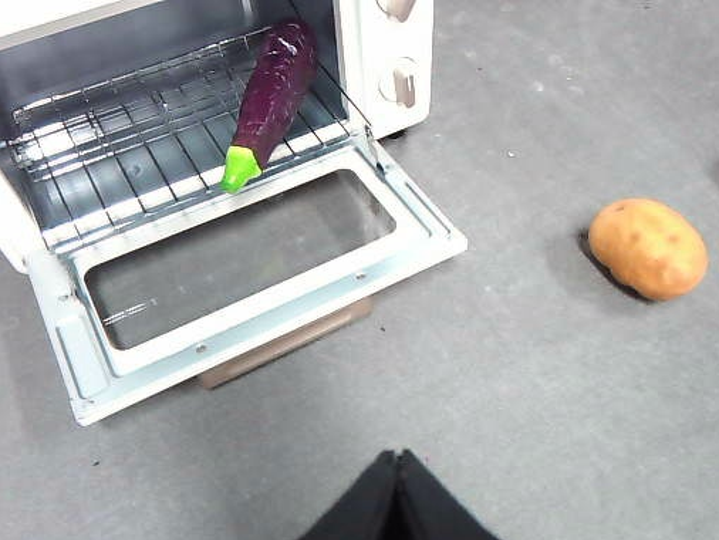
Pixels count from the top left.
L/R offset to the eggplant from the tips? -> 3.5 inches left
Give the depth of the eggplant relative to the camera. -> 18.5 inches
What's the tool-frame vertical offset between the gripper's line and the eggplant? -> 2.9 inches up
